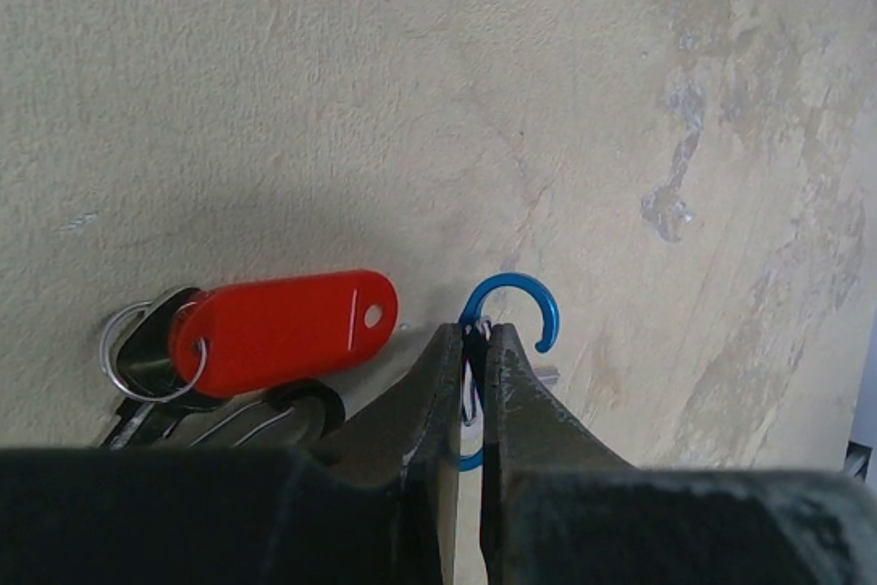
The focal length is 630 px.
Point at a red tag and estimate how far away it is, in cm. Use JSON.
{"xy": [270, 332], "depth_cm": 12.2}
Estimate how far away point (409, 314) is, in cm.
15.3
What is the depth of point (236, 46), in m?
0.111
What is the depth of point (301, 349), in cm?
12.8
